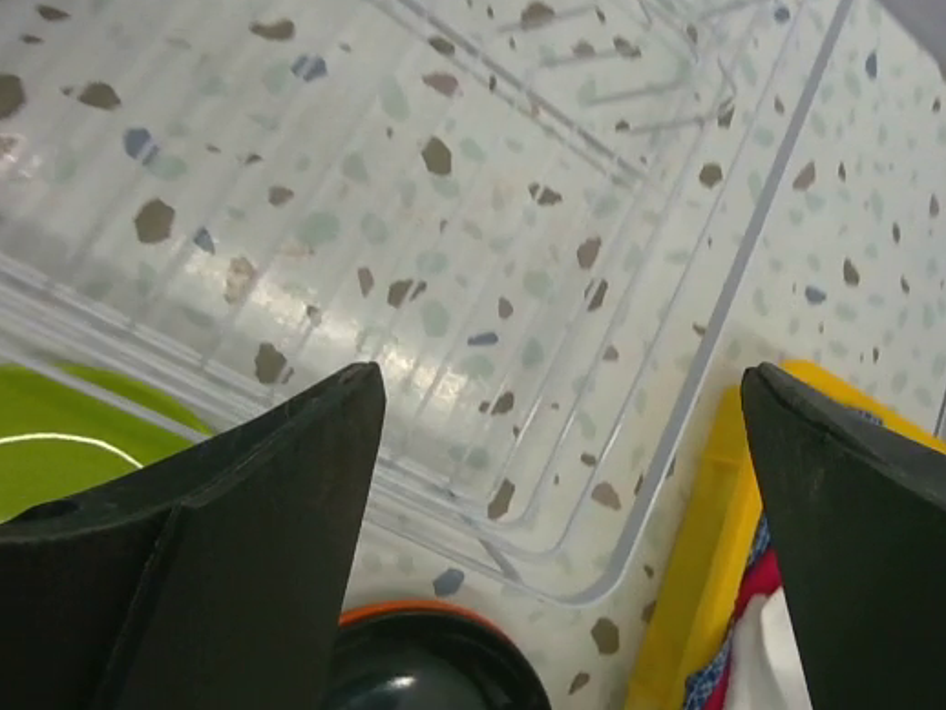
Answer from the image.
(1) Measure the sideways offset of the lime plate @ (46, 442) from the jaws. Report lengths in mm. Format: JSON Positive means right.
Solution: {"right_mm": -199}
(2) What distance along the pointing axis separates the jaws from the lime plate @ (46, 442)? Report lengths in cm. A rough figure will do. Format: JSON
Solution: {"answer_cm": 5}
